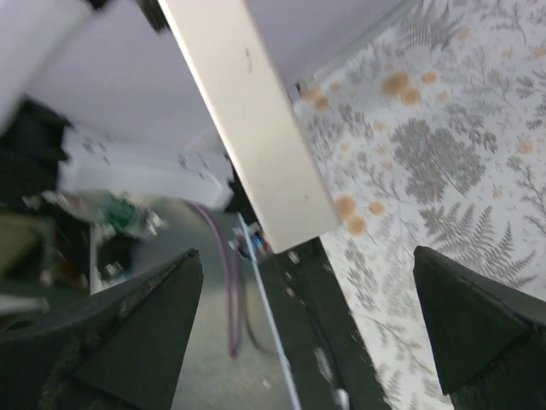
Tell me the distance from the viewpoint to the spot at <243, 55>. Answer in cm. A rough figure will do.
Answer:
13 centimetres
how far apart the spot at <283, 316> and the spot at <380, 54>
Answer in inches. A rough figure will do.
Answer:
18 inches
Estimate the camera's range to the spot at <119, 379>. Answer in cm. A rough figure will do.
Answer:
9 centimetres
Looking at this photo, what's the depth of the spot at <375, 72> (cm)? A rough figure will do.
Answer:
62 centimetres
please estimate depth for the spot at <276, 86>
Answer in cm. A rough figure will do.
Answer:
13 centimetres
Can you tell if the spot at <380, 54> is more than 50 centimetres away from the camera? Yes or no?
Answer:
Yes
